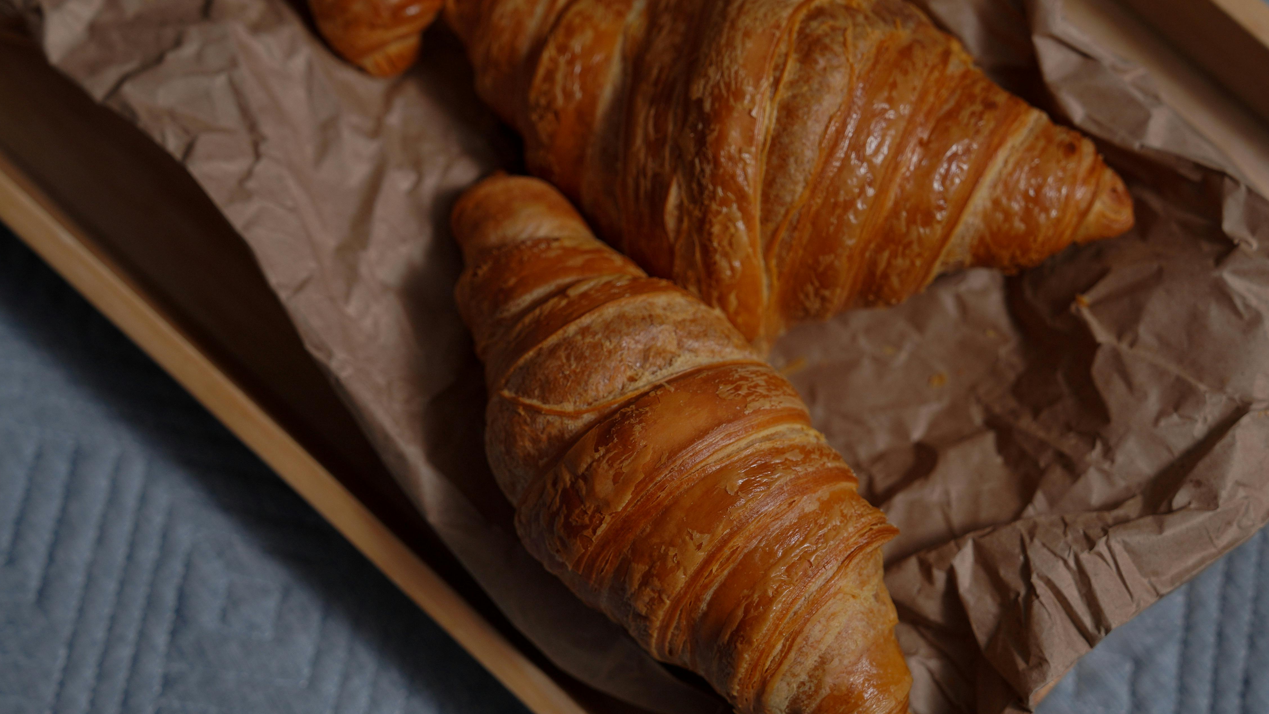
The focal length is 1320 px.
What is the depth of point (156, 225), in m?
0.326
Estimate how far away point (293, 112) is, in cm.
31.3
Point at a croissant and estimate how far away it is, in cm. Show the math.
Location: (778, 137)
Edges: (455, 29), (1128, 225)
Size in the image = sqrt((1128 - 455)**2 + (225 - 29)**2) = 701 px
Real size ~ 15.0 cm
Distance = focal length * real size / size in the image = 1320 * 15.0 / 701 = 28.2 cm
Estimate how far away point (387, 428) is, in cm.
29.6
